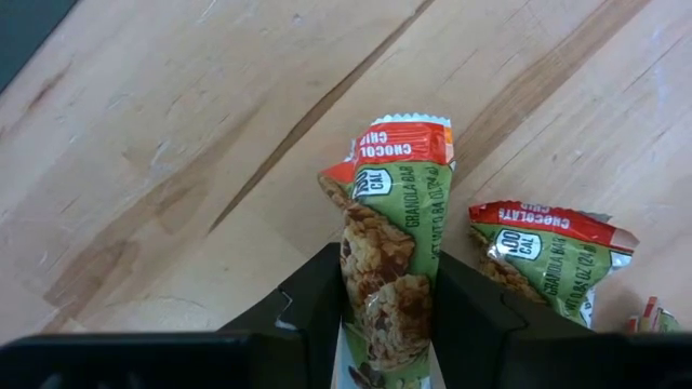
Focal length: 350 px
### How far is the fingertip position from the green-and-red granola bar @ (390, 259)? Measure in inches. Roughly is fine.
1 inch.

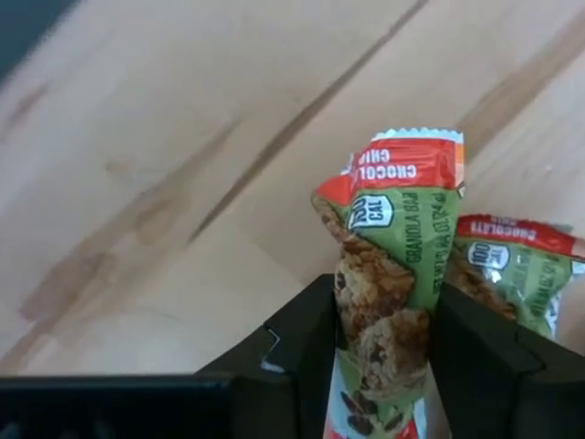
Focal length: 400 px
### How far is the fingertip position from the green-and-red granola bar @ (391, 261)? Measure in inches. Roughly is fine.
1 inch.

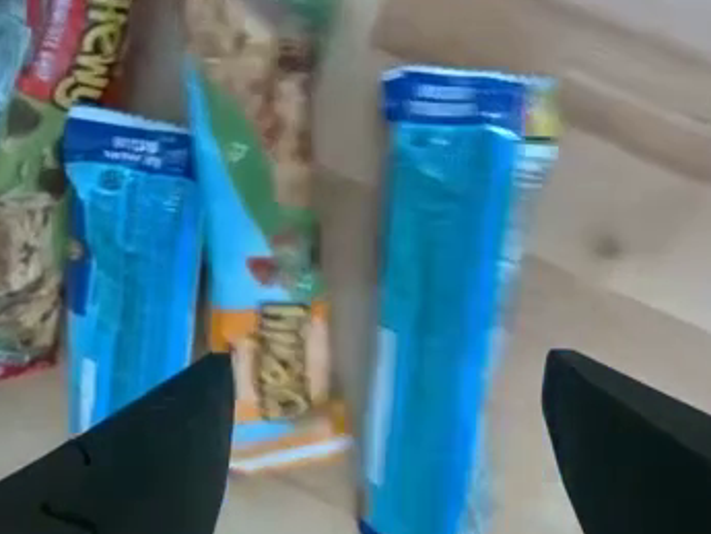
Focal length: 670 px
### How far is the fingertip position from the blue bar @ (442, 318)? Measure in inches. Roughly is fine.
2 inches.

